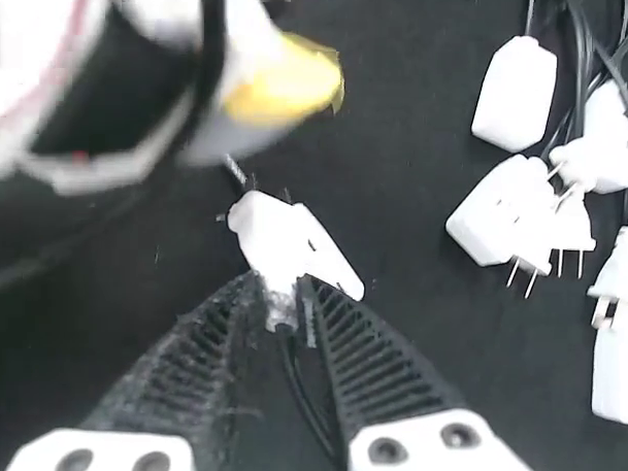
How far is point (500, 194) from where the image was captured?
22.3 centimetres

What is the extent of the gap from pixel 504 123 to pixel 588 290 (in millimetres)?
101

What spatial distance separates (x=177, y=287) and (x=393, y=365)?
0.440 feet

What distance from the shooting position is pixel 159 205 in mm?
207

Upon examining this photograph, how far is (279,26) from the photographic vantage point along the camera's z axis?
8.87 inches

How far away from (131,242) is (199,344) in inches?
4.62

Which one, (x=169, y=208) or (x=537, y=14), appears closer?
(x=169, y=208)

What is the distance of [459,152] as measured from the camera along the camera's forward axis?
9.46 inches

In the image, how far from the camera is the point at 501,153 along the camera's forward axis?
0.246 metres

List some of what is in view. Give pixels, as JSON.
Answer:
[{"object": "white two-prong plug", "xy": [289, 238]}]

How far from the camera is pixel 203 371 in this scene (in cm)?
9.3

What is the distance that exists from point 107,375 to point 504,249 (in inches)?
7.22

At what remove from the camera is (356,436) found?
79mm

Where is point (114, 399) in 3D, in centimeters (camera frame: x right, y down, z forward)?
(-3.5, 2.9, 8.4)

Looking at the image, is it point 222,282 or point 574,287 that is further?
point 574,287

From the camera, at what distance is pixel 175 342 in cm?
9.9

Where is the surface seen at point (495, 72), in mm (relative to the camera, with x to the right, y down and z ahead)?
(93, -83, 239)

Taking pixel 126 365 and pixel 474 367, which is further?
pixel 474 367
